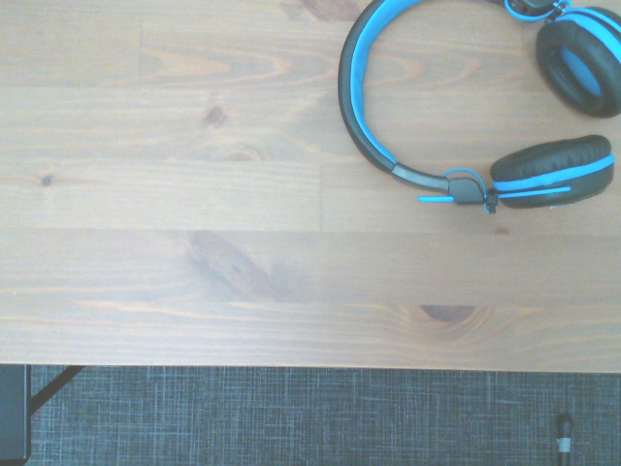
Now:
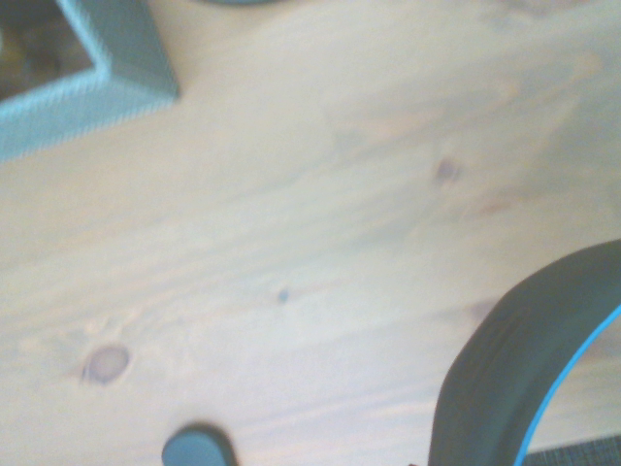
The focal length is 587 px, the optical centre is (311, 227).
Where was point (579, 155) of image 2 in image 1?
[311, 138]
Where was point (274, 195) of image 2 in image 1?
[74, 90]
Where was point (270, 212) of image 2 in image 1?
[66, 102]
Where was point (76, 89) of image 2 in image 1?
out of view
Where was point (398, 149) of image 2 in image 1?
[184, 88]
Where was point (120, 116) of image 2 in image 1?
out of view
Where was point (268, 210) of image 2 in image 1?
[65, 100]
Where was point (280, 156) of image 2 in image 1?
[91, 62]
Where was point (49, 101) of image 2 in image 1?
out of view
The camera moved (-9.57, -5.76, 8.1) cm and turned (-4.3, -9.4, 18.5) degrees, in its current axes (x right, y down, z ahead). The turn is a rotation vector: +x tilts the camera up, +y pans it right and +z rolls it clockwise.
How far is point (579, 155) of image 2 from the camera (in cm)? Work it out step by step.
Same point in image 1: (311, 138)
Lens distortion: small
With the camera's turn undone = (311, 138) rotated by (4.3, 9.4, -18.5) degrees = (371, 81)
Disparity in x = 371 − 579 = -208 px
Pixels from centre = 371 − 311 = 60 px
Depth = (focal length × move right − pixels from centre × move ahead) ÷ disparity = (587 × (-9.57) − 60 × 8.1) ÷ (-208) = (-5617.59 − 486) ÷ (-208) = -6103.59 ÷ (-208) = 29.3 cm
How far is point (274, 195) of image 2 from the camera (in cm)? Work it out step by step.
Same point in image 1: (74, 90)
Lens distortion: small
With the camera's turn undone = (74, 90) rotated by (4.3, 9.4, -18.5) degrees = (140, 117)
Disparity in x = 140 − 274 = -134 px
Pixels from centre = 140 − 311 = -171 px
Depth = (focal length × move right − pixels from centre × move ahead) ÷ disparity = (587 × (-9.57) − (-171) × 8.1) ÷ (-134) = (-5617.59 − (-1385.1)) ÷ (-134) = -4232.49 ÷ (-134) = 31.6 cm
